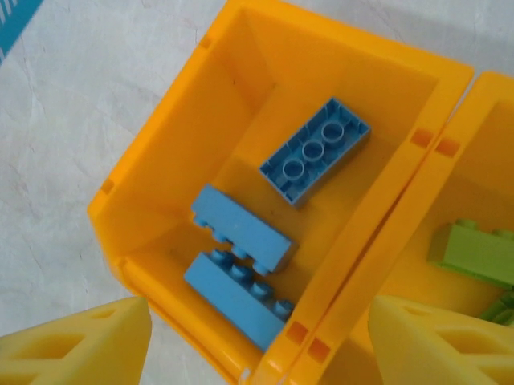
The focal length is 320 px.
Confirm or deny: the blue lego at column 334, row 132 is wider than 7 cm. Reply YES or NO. NO
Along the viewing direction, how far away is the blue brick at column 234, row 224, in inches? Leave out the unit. 7.1
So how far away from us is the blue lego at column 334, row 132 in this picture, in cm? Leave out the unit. 18.9
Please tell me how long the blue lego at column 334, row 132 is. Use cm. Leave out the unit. 6.2
